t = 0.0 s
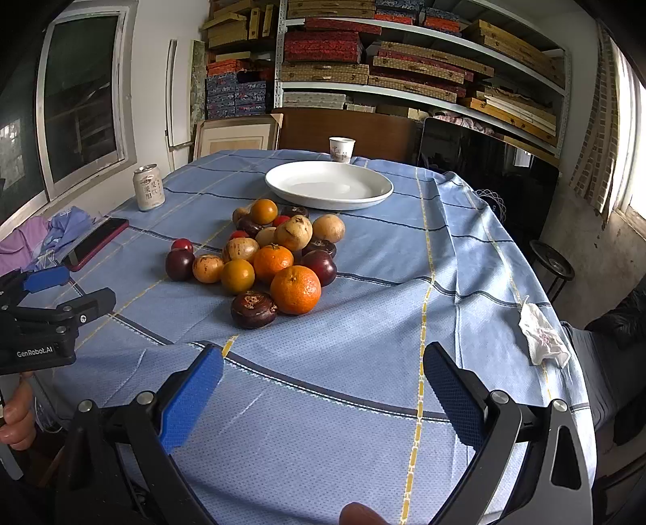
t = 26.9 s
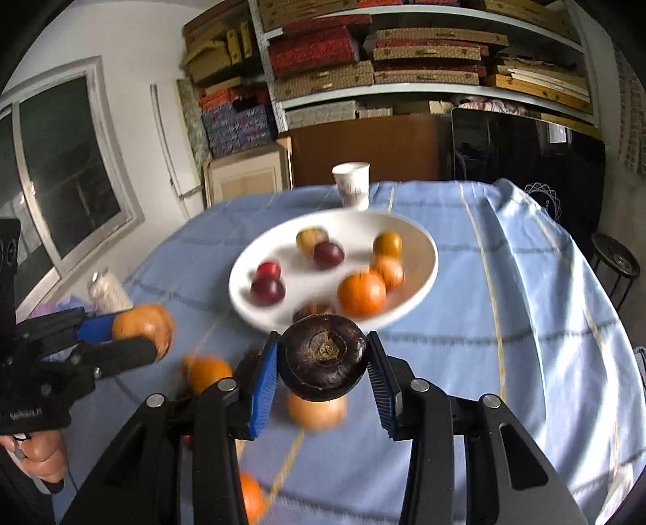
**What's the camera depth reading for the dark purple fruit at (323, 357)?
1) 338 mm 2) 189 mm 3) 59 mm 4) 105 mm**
4) 105 mm

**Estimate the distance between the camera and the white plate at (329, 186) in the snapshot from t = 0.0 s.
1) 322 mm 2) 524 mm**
2) 524 mm

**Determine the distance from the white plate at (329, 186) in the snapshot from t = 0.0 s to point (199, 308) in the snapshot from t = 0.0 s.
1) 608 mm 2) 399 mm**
2) 399 mm

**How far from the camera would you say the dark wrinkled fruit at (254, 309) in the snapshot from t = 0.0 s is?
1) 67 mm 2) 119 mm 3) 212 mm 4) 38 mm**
3) 212 mm

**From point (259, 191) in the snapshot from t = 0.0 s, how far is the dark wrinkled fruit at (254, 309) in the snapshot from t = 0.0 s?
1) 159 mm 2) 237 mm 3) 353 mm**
3) 353 mm

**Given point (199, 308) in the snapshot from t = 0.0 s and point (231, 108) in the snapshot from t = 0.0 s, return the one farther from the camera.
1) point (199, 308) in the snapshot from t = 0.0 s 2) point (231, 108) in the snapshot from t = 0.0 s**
2) point (231, 108) in the snapshot from t = 0.0 s

